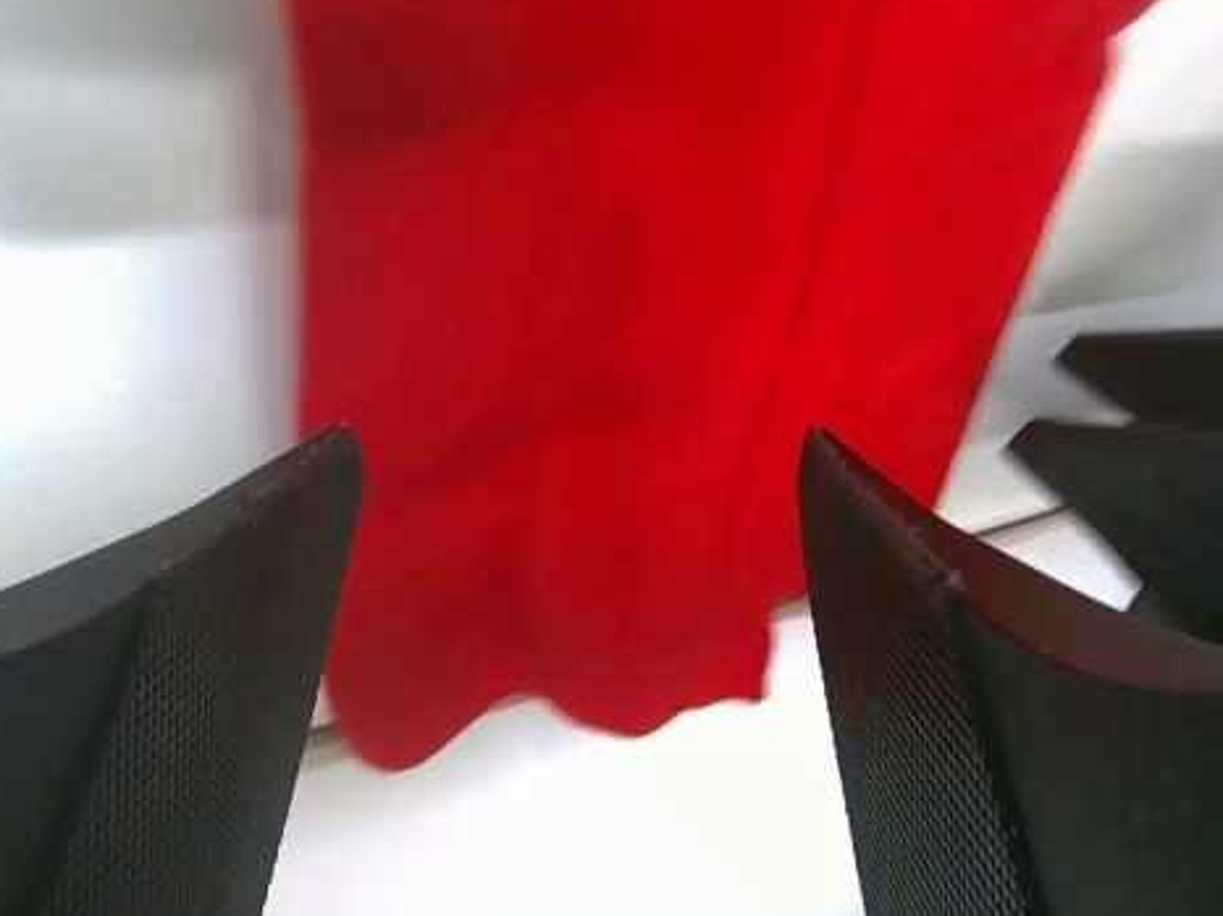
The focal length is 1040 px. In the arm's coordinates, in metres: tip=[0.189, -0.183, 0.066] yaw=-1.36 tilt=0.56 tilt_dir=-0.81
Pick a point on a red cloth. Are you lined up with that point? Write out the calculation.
Red cloth: pixel (709, 3)
Where the gripper would land: (444, 273)
Gap right in the image ~ 0.053 m
Gap up in the image ~ 0.043 m
Image right, in the arm's axes = (cos(yaw), sin(yaw)) = (cos(-1.36), sin(-1.36)) = (0.209, -0.978)
Image up, in the arm's axes = (-sin(yaw), cos(yaw)) = (0.978, 0.209)
Move = gap right * image right + gap up * image up = 0.053 * (0.209, -0.978) + 0.043 * (0.978, 0.209) = (0.053, -0.043) m
New position = tip + move = (0.189, -0.183) + (0.053, -0.043) = (0.242, -0.226) m
Distance to move = sqrt(0.053**2 + (-0.043)**2) = 0.068 m
Lined up (within 0.02 m)? 0.068 >= 0.02, so no
